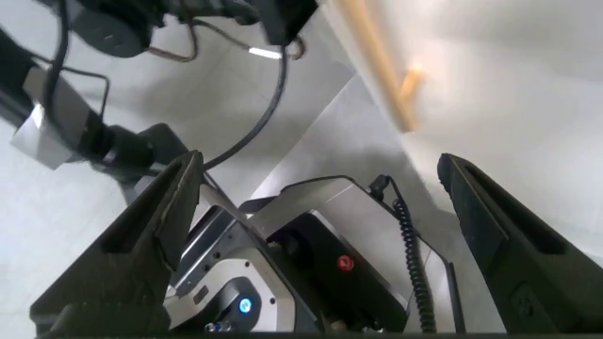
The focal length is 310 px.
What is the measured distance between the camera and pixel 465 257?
2.261ft

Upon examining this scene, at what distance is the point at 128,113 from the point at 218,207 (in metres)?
0.33

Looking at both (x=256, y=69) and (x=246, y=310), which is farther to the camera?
(x=256, y=69)

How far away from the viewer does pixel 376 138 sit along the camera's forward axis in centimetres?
87.7

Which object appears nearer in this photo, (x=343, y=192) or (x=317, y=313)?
(x=317, y=313)

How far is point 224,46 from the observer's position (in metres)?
0.70

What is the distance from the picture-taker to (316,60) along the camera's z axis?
86.2 centimetres

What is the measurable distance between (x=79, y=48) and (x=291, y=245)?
0.59 meters

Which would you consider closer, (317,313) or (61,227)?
(317,313)

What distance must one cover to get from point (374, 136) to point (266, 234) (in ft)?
1.34

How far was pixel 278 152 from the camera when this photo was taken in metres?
1.01

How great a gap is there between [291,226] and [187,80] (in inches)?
16.21

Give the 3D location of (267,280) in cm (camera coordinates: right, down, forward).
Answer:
(-5.3, 18.7, 51.1)

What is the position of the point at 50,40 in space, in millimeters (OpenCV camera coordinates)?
(-474, -241, 588)

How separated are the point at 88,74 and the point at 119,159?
0.21m

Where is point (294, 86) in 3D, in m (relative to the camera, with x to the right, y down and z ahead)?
(-0.014, -0.230, 0.875)

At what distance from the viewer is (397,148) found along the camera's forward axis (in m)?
0.84

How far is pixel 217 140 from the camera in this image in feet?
2.78

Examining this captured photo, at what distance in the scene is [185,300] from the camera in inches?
20.37

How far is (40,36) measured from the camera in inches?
22.65

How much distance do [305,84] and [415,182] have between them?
0.41 metres
